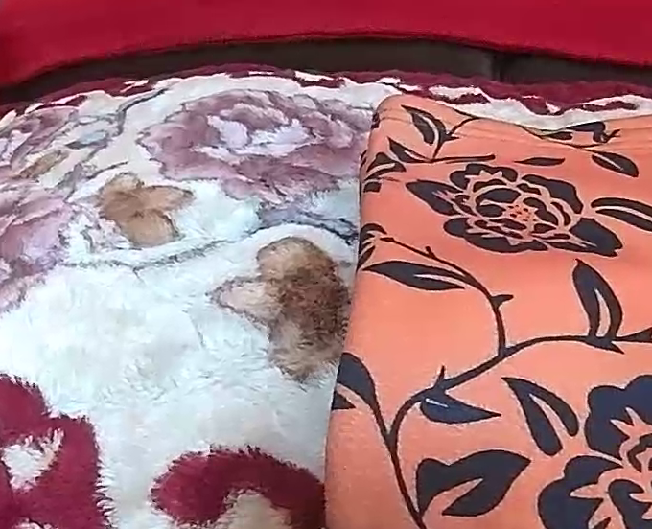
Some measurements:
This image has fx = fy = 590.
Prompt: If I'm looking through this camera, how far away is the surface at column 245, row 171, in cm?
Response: 30.0 centimetres.

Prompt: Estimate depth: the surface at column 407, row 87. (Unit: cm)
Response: 41.8 centimetres.

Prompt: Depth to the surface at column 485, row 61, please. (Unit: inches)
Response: 19.7 inches.

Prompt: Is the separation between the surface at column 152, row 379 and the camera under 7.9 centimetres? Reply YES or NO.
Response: NO.

